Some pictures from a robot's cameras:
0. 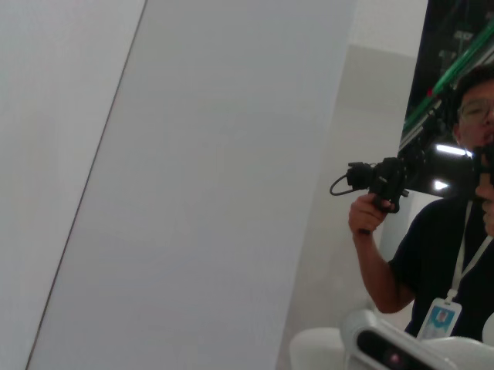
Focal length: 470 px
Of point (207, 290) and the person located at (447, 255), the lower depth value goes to point (207, 290).
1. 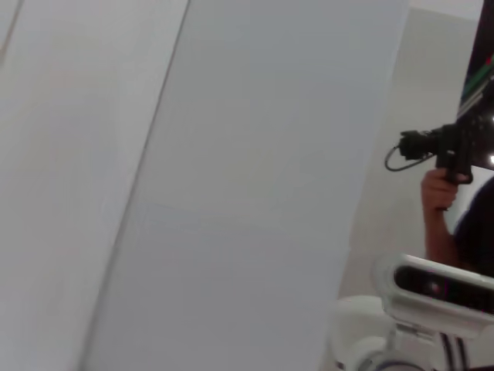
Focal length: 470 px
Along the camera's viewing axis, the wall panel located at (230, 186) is eight hundred two millimetres out.
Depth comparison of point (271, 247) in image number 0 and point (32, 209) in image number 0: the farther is point (271, 247) in image number 0.
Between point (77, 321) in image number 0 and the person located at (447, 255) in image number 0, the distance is seven hundred eighty-two millimetres.
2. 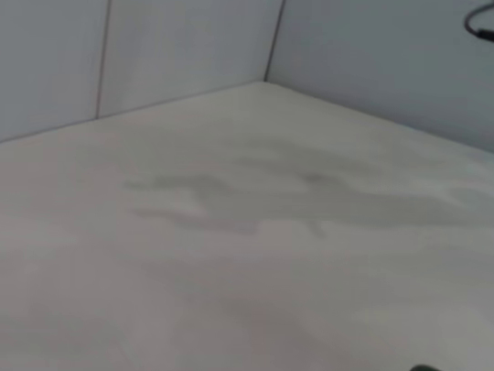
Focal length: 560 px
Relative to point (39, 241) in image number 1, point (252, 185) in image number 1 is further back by two hundred ten millimetres.
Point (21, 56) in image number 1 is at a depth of four hundred seventy-seven millimetres.
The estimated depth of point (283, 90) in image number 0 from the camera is eight hundred twenty-five millimetres.
